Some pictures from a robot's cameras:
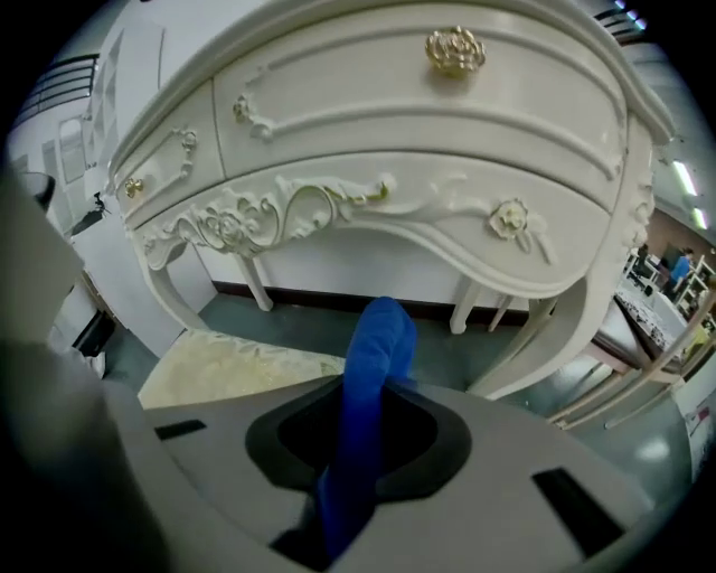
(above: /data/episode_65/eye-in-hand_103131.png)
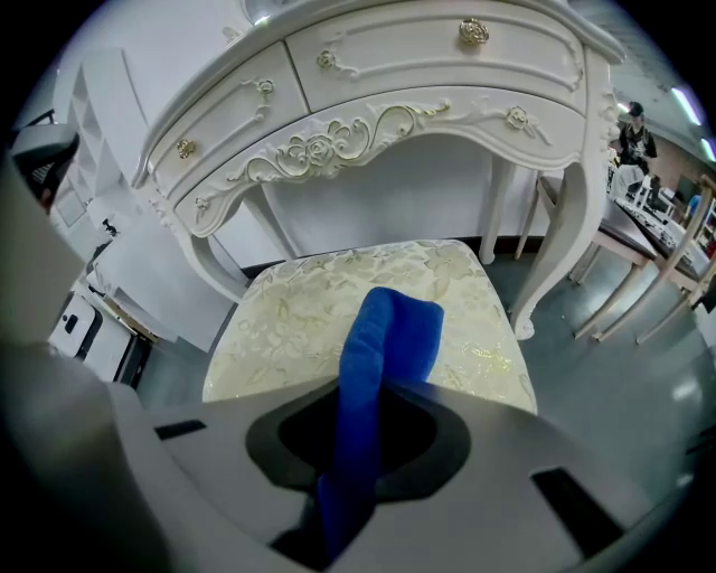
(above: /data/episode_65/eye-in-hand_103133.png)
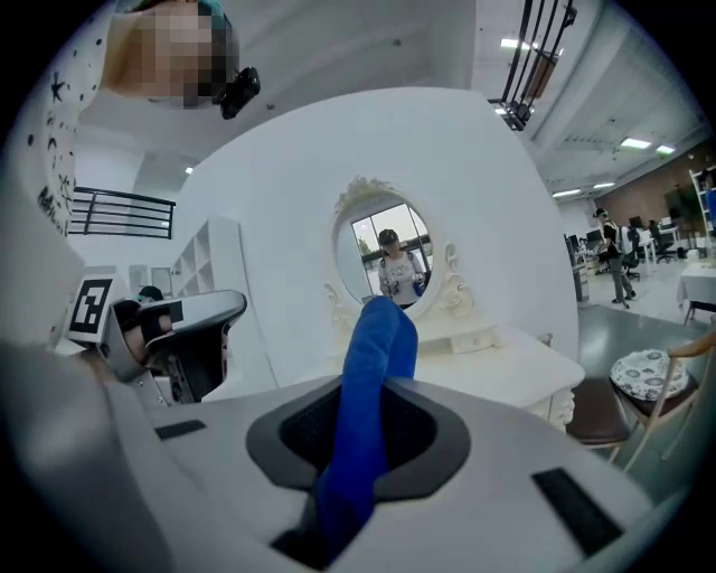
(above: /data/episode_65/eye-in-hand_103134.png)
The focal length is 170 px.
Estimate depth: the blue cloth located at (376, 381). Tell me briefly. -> Roughly 8.9 cm.
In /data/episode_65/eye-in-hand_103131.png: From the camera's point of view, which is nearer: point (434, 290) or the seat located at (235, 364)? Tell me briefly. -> the seat located at (235, 364)
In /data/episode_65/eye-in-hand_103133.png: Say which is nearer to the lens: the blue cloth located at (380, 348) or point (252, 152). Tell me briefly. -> The blue cloth located at (380, 348), I think.
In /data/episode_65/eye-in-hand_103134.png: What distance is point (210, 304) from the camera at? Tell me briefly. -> Depth: 13.5 cm.
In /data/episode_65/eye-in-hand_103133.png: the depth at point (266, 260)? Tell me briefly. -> It's roughly 95.9 cm from the lens.
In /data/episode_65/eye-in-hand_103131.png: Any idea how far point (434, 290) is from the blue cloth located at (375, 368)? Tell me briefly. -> I'd say 65.0 cm.
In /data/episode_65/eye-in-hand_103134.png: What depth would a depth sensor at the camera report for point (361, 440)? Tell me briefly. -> The depth is 7.3 cm.
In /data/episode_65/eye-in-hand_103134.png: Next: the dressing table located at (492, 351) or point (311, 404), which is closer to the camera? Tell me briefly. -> That's point (311, 404).
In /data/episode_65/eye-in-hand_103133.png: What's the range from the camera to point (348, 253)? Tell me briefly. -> Point (348, 253) sits about 22.9 cm away.
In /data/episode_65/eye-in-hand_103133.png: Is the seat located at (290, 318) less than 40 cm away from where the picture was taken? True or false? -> true
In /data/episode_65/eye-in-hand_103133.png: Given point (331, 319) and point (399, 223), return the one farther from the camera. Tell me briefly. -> Point (399, 223) sits farther back.
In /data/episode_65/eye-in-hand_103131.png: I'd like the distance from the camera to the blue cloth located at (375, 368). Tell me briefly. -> It's about 9.4 cm away.
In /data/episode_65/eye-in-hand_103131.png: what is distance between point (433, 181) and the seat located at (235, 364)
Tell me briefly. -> 25.8 cm
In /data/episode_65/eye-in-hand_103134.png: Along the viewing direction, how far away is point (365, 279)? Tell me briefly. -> 80.6 cm from the camera.
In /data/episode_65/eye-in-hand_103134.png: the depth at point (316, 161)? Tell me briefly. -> About 82.9 cm.
